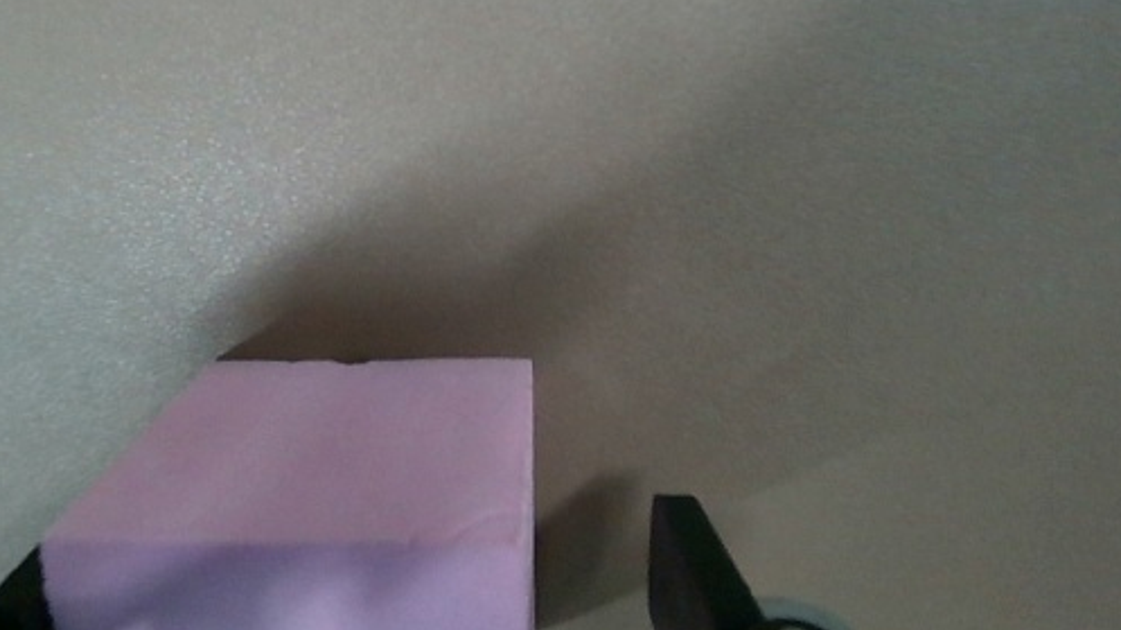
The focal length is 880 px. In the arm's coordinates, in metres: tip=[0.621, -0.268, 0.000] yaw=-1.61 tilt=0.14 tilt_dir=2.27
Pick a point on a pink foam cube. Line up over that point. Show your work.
Pink foam cube: at (307, 563)
Going straight down, the gripper lands at: (400, 518)
Offset right in the picture ≈ 0.000 m
Offset up in the picture ≈ 0.030 m, ignoring height (the point only appears below the landing spot because of the viewpoint)
Picture right, in the arm's axes = (cos(yaw), sin(yaw)) = (cos(-1.61), sin(-1.61)) = (-0.039, -0.999)
Picture up, in the arm's axes = (-sin(yaw), cos(yaw)) = (0.999, -0.039)
Move = offset right × picture right + offset up × picture up = 0.000 × (-0.039, -0.999) + 0.030 × (0.999, -0.039) = (0.030, -0.001) m
New position = tip + move = (0.621, -0.268) + (0.030, -0.001) = (0.651, -0.269) m
Length of the move = √(0.030² + (-0.001)²) = 0.030 m
Lined up to begin with (within 0.02 m)? 0.030 ≥ 0.02, so no
